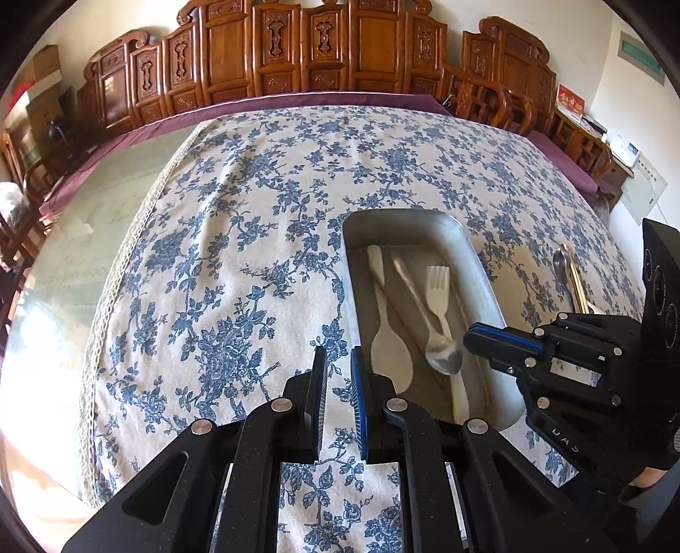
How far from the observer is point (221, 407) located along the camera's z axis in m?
0.187

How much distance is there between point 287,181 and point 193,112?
3.508 ft

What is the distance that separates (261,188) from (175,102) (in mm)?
1198

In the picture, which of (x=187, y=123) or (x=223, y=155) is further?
(x=187, y=123)

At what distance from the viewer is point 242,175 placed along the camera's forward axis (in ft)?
1.166

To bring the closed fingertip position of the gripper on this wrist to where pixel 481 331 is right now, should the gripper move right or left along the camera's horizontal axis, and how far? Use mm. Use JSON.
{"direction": "right", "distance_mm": 90}

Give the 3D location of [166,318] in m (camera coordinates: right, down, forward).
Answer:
(-0.179, 0.030, 0.228)

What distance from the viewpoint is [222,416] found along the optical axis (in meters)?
0.183

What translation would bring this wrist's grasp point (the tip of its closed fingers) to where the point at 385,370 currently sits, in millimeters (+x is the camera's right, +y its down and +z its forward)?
(37, 31, 73)

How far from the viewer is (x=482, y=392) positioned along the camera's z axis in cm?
20.2

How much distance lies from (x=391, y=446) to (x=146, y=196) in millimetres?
485

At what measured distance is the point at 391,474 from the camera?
6.47 inches

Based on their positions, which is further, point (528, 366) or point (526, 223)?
point (526, 223)

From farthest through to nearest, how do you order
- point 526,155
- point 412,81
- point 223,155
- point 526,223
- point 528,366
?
point 412,81, point 526,155, point 223,155, point 526,223, point 528,366

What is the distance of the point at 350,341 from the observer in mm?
224

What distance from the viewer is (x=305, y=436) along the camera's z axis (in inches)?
2.81

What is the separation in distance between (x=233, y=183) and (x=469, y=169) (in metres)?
0.405

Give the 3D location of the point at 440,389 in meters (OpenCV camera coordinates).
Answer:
(0.087, 0.086, 0.201)

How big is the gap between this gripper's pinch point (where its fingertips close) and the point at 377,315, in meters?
0.112

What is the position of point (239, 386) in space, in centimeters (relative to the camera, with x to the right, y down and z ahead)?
(-8.4, 8.1, 19.8)

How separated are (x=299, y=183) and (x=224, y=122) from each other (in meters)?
0.364

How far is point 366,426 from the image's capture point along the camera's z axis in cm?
7.4

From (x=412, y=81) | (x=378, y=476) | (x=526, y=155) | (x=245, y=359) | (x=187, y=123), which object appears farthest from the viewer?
(x=412, y=81)

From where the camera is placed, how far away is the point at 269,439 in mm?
64

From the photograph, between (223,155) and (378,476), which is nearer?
(378,476)

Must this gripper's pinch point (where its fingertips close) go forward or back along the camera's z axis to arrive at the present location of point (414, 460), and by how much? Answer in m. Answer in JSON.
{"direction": "back", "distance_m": 0.075}

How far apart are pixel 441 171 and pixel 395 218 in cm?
22.0
